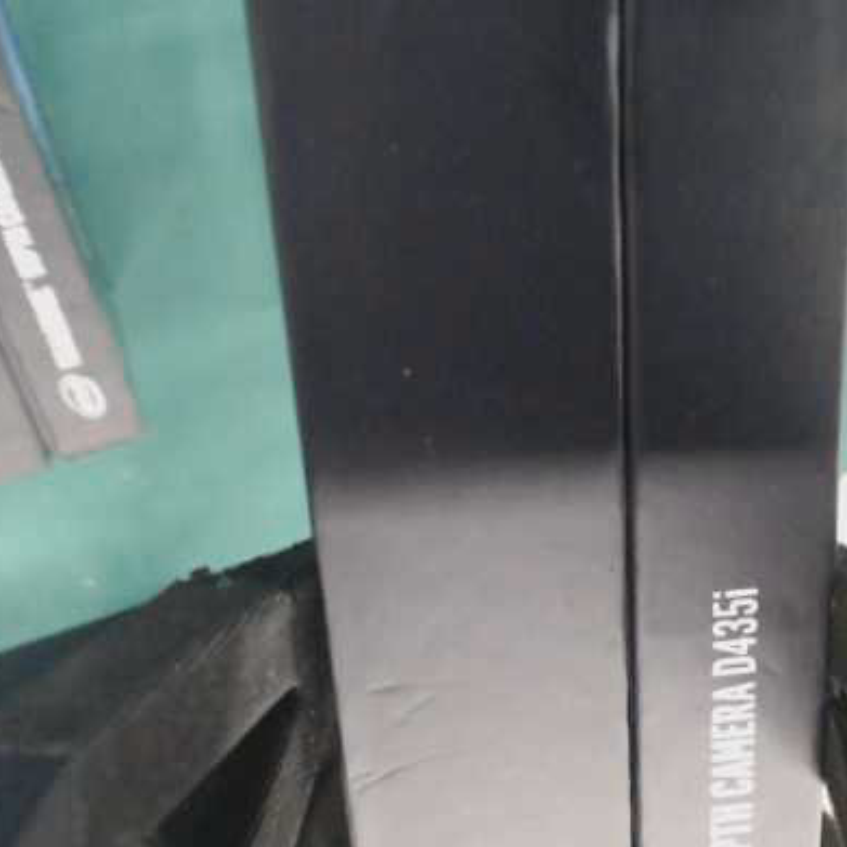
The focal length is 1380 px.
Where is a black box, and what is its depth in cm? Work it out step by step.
Location: (577, 477)
Edges: (310, 492), (837, 492)
Span in pixels = 837 - 310 = 527 px
Real span: about 5.0 cm
Depth = focal length * real span / span in pixels = 1380 * 5.0 / 527 = 13.1 cm
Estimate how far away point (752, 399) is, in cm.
12.8
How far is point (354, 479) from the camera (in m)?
0.128
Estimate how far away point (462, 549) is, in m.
0.131
